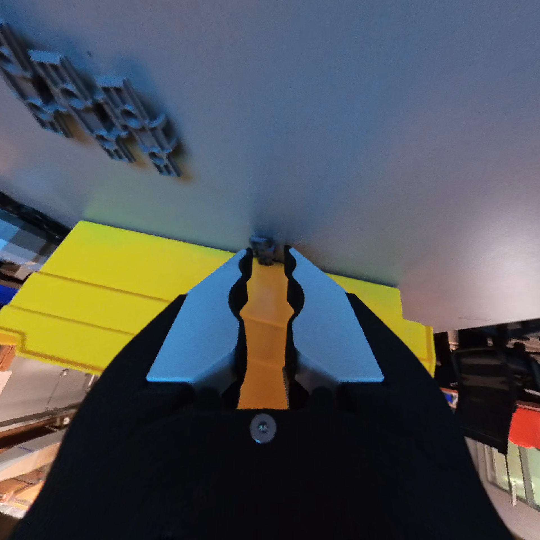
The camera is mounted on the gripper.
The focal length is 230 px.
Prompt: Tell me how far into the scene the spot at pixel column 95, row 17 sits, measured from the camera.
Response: The spot at pixel column 95, row 17 sits about 6.0 centimeters away.

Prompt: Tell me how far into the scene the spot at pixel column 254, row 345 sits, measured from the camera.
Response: The spot at pixel column 254, row 345 sits about 15.0 centimeters away.

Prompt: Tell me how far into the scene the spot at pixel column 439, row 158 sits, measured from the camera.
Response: The spot at pixel column 439, row 158 sits about 7.6 centimeters away.

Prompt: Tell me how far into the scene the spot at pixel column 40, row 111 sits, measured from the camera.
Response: The spot at pixel column 40, row 111 sits about 8.5 centimeters away.

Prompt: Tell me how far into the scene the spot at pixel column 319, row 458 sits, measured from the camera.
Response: The spot at pixel column 319, row 458 sits about 4.5 centimeters away.

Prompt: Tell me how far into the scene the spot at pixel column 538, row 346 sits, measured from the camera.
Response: The spot at pixel column 538, row 346 sits about 214.8 centimeters away.

